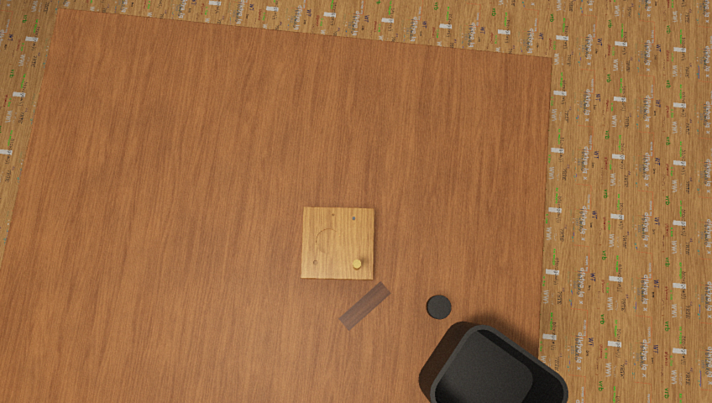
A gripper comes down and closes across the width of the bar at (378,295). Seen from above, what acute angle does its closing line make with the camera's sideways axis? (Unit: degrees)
48
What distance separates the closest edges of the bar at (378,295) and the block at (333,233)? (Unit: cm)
0.9
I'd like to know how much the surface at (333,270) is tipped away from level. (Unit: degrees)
0
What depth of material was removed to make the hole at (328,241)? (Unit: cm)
0.5
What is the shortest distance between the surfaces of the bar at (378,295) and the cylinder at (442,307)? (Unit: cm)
5.8
